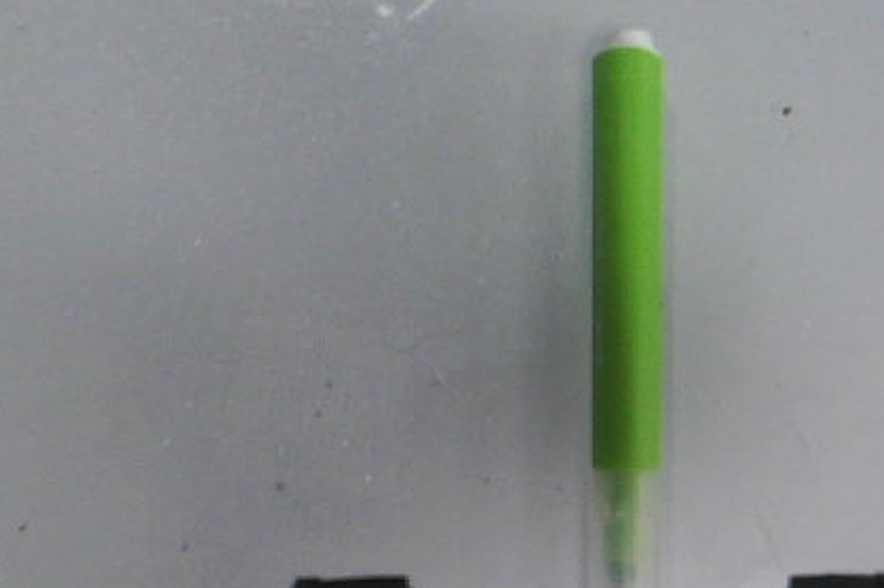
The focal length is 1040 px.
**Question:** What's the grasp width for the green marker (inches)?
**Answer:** 0.7 inches

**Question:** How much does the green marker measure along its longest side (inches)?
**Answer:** 5.2 inches

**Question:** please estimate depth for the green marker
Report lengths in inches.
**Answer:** 9.5 inches

